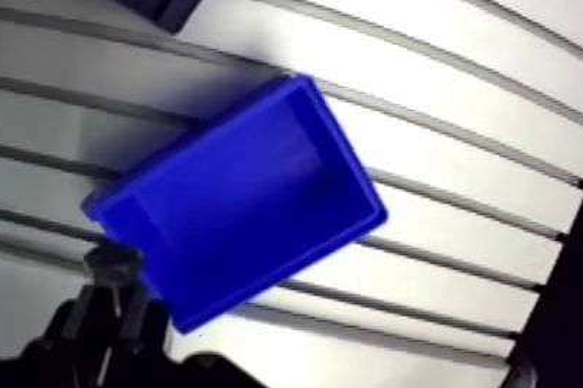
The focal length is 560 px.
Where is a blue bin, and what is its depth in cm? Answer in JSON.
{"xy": [237, 206], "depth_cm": 39.8}
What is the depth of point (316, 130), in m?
0.34
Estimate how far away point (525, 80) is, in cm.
35.7
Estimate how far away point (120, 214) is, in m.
0.37
